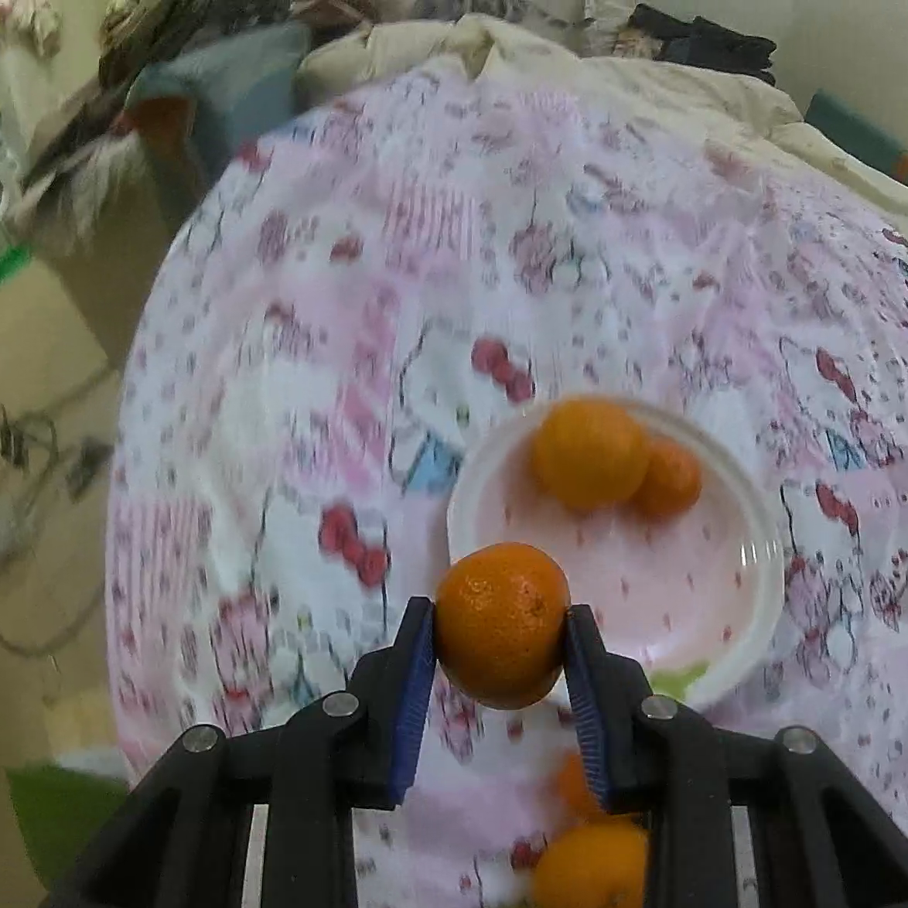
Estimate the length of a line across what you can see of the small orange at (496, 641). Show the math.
Real size ≈ 4.2 cm
Edges: (488, 704), (510, 542)
Size in pixels = √((510 − 488)² + (704 − 542)²) = 163 px
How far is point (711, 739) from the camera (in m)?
0.065
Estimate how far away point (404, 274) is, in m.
0.331
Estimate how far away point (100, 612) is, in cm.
63.6
